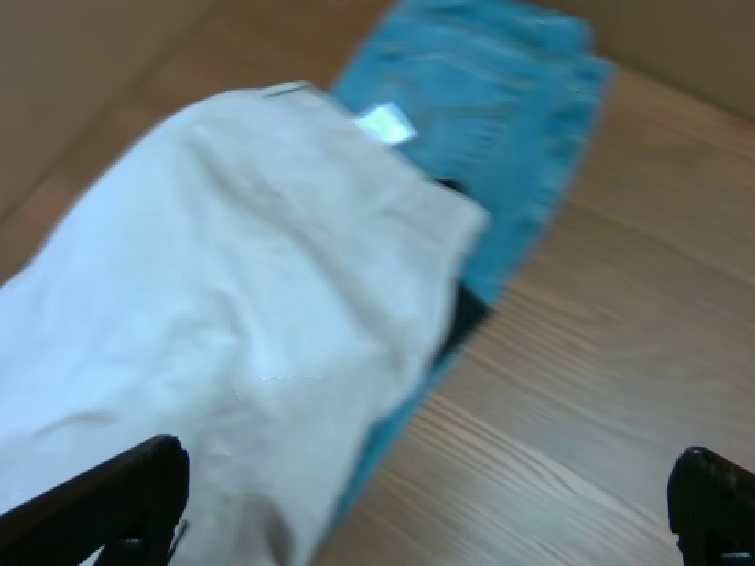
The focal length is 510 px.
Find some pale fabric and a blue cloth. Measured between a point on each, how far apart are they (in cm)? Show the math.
Pale fabric: pixel (219, 316), depth ≈ 33.0 cm
Blue cloth: pixel (491, 77), depth ≈ 45.1 cm
Difference across the image ≈ 27.9 cm
Depth difference = 45.1 − 33.0 = 12.1 cm
Total distance = √(difference across the image² + depth difference²) = √(27.9² + 12.1²) = 30.4 cm
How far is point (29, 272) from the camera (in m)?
0.359
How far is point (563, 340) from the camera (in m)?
0.408
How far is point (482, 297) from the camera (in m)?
0.409
